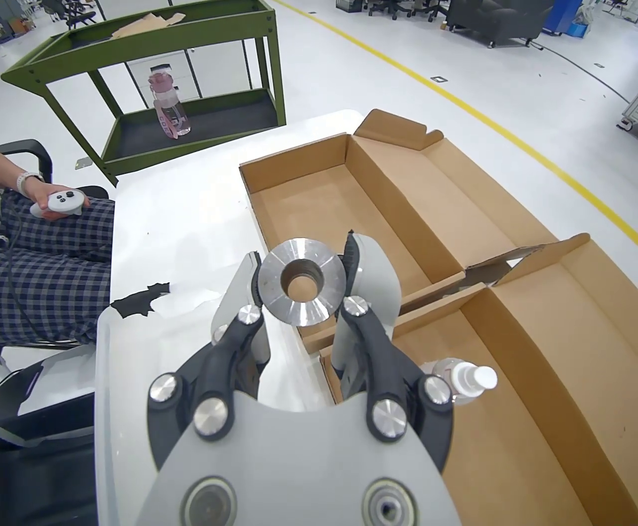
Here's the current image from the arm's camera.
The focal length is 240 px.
- how far away is the surface at (219, 81) from the camera in this shot
I need it in cm.
- about 157.6 centimeters
- does the camera sit more than 130 centimeters from the surface at (516, 104)
Yes or no?
- yes
- Which of these is closer to the viewer: the surface at (137, 142) or the surface at (79, 446)?
- the surface at (79, 446)
